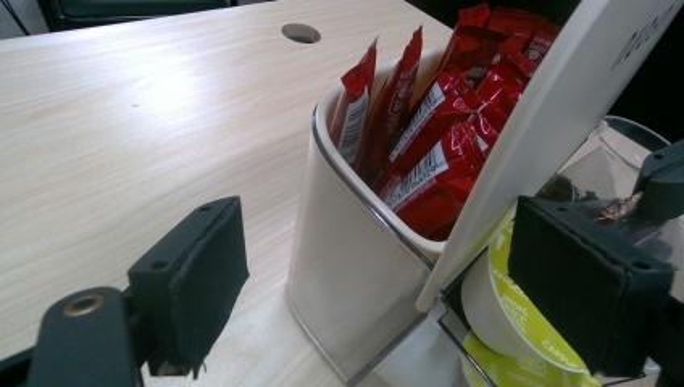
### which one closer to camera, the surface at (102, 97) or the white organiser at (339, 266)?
white organiser at (339, 266)

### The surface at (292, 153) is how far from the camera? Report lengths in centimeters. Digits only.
30

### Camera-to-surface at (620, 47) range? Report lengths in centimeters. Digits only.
8

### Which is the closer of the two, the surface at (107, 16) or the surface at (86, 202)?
surface at (86, 202)

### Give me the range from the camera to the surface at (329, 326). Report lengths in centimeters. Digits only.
18

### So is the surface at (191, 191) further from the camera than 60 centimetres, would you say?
no

